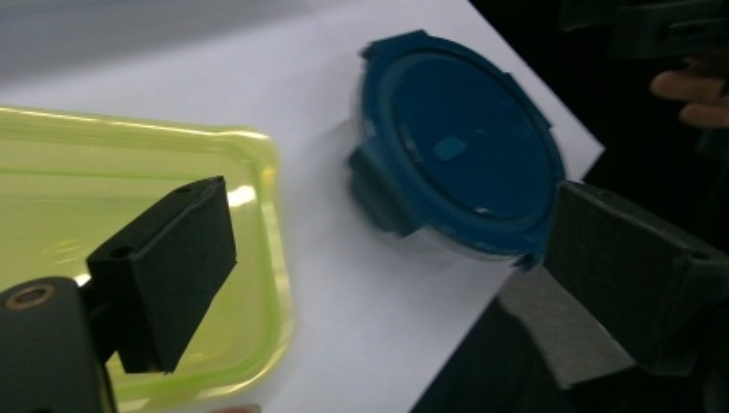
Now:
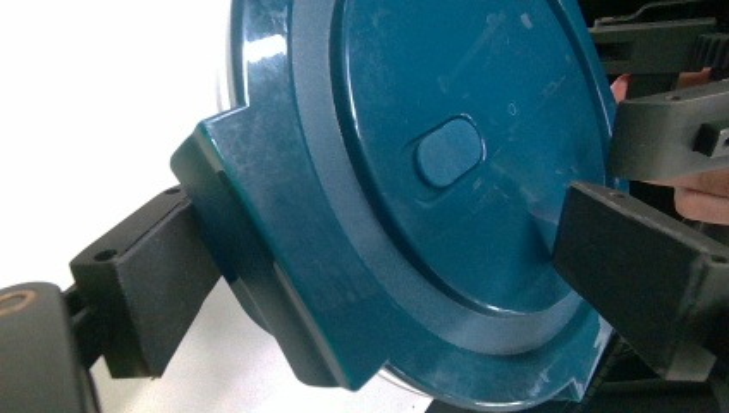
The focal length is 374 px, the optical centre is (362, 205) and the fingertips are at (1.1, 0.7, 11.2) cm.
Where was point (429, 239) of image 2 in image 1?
[443, 179]
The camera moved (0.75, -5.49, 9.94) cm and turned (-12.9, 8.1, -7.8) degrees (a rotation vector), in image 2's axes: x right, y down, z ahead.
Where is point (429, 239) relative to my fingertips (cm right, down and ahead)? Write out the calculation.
Same point in image 1: (443, 179)
Lens distortion: small
Corrected for the turn = (443, 179) rotated by (12.9, -8.1, 7.8) degrees = (400, 101)
Disparity in y = 101 - 239 = -138 px
Pixels from centre = 101 - 205 = -104 px
Depth = (focal length * move down - pixels from centre * move ahead) / disparity = (374 * (-5.49) - (-104) * 9.94) / (-138) = (-2053.26 - (-1033.76)) / (-138) = -1019.5 / (-138) = 7.4 cm
Right of the camera = (x - centre x) * depth / focal length = (429 - 362) * 7.4 / 374 = 1.3 cm
Down from the camera = (y - centre y) * depth / focal length = (239 - 205) * 7.4 / 374 = 0.7 cm
From the fingertips = (right, down, depth) - fingertips = (1.3, 0.7, 7.4) - (1.1, 0.7, 11.2) = (0.2, 0.0, -3.8) cm
Between the fingers? maybe
